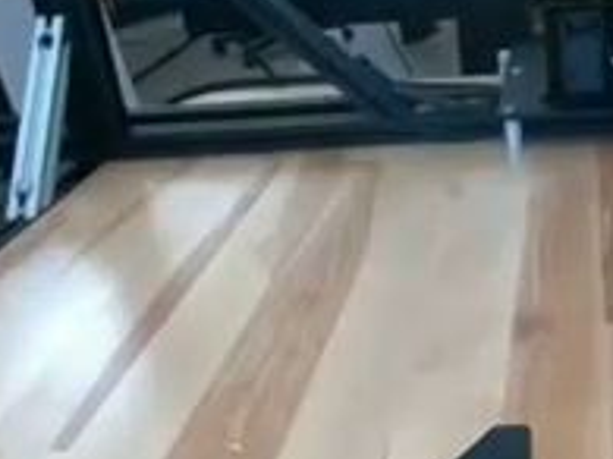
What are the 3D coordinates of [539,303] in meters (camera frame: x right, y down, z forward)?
(0.115, 0.036, 0.492)

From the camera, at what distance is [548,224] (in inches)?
22.85

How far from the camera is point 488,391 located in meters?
0.427

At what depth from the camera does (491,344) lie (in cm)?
46.4

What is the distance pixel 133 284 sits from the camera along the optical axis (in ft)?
1.944

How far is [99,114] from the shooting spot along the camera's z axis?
2.672ft

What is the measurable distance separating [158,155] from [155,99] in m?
0.071

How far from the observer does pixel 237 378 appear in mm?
475

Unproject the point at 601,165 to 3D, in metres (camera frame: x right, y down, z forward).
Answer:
(0.195, -0.043, 0.654)

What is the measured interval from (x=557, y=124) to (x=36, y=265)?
0.359m

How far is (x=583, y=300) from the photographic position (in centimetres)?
48.7

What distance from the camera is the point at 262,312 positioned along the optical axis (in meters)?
0.536

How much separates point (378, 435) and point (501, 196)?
0.257 m

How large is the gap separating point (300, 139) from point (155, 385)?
33.8 cm

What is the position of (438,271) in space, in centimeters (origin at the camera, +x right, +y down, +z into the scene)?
(7.2, 2.3, 54.6)

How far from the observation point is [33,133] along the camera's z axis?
0.753 meters
